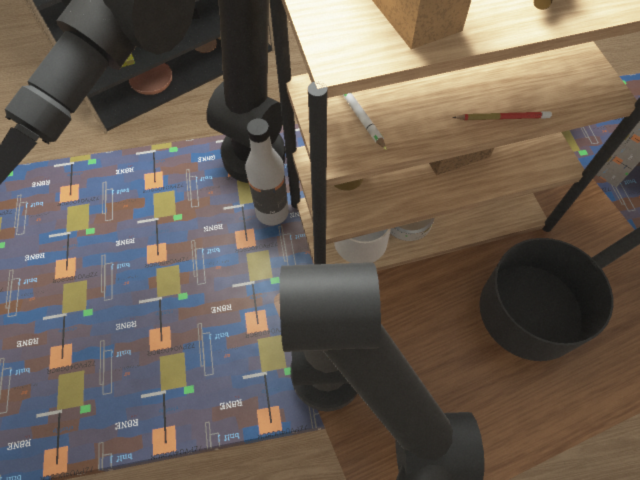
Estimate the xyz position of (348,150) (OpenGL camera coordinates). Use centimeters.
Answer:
(3.4, 10.6, -61.0)

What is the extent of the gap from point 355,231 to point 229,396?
316mm

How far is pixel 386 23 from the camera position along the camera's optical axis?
1.635 ft

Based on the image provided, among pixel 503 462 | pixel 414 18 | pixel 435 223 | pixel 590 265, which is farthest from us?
pixel 435 223

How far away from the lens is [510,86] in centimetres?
65.6

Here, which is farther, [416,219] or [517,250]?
[517,250]

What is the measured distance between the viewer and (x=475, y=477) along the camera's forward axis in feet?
1.97

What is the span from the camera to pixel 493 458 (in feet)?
2.42

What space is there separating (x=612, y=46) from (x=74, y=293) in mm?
2236

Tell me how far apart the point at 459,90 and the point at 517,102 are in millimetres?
73

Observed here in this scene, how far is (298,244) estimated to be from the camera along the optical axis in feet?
2.95

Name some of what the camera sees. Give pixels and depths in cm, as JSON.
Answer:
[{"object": "bottle", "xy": [266, 176], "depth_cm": 79.0}, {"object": "pencil", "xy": [504, 116], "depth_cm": 62.5}]

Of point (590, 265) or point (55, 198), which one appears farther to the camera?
point (55, 198)

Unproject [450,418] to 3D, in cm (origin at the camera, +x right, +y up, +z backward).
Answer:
(15.9, -21.7, -62.5)

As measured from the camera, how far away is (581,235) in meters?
0.90

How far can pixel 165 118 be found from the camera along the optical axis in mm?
1959

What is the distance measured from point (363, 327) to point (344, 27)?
286 millimetres

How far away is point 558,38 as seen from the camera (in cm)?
48.9
